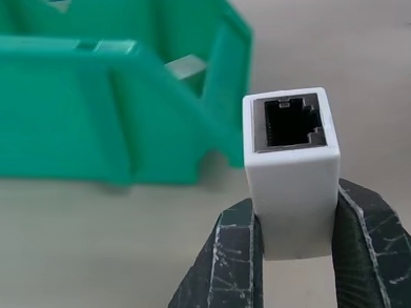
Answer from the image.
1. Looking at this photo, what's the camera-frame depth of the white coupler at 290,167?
Approximately 75 mm
